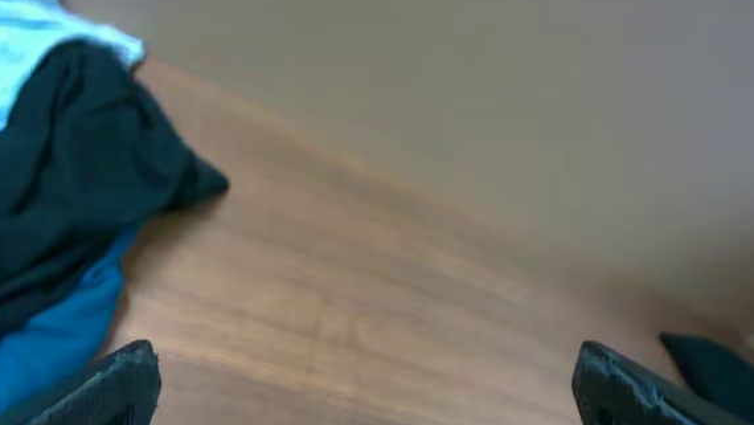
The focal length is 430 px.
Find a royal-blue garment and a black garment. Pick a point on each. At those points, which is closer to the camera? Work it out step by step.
Royal-blue garment: pixel (41, 354), depth ≈ 24.4 cm
Black garment: pixel (87, 164), depth ≈ 30.5 cm
Depths: 24.4 < 30.5
Closer: royal-blue garment
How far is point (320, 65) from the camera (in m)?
0.559
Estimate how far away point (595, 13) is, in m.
0.499
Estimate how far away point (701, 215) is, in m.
0.694
